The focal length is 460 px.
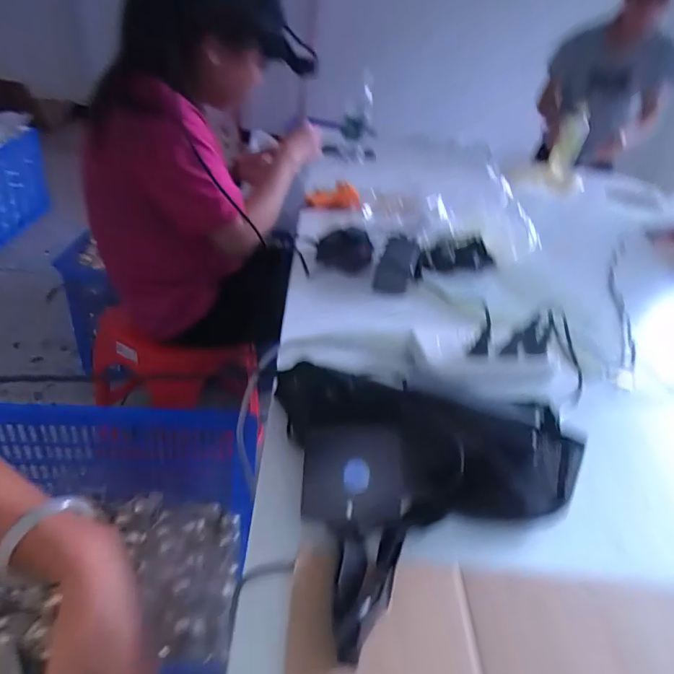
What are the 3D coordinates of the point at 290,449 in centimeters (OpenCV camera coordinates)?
(-4.3, 10.3, 41.7)

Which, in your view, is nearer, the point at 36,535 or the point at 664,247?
the point at 36,535

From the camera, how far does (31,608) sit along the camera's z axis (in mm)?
832

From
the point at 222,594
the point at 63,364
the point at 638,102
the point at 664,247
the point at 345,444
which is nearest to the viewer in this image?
the point at 345,444

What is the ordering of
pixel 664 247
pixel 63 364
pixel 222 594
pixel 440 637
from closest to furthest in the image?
pixel 440 637 < pixel 222 594 < pixel 664 247 < pixel 63 364

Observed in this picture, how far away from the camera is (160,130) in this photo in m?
0.950

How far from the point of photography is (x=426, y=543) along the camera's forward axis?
384 millimetres

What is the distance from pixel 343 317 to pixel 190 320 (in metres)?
0.455

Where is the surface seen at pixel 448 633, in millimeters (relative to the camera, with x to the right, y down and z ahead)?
(75, 200, 307)

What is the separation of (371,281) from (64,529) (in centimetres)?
56.8

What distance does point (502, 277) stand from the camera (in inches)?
34.17

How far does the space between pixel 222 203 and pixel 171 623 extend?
2.433 ft

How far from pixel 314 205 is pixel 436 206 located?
265mm

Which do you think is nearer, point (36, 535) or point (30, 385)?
point (36, 535)

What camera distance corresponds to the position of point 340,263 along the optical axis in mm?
783

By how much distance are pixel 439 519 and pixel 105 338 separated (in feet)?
4.486

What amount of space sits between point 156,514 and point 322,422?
709mm

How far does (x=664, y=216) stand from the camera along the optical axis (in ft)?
5.776

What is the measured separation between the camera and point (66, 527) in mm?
331

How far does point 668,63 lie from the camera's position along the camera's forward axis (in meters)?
1.965

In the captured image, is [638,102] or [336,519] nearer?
[336,519]

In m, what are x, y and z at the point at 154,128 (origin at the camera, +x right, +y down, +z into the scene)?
(-0.389, -0.445, 0.971)

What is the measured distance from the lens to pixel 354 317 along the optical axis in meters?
0.797
